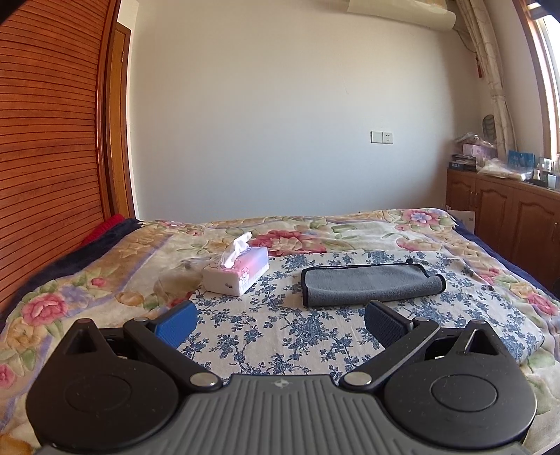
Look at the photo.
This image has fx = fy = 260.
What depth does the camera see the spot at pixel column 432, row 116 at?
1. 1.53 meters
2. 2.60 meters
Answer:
1.
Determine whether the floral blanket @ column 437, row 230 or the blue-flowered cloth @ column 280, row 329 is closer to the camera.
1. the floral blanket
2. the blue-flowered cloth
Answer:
2.
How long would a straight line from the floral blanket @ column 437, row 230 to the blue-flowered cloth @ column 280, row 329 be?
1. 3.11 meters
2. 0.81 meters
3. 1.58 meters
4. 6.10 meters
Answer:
2.
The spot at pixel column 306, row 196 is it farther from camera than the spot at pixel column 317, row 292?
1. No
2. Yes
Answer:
2.
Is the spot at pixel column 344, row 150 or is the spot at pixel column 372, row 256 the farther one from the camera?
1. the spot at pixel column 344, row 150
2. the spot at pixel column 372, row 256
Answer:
1.
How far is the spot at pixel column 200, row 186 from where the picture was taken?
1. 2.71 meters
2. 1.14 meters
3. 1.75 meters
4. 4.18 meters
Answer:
3.
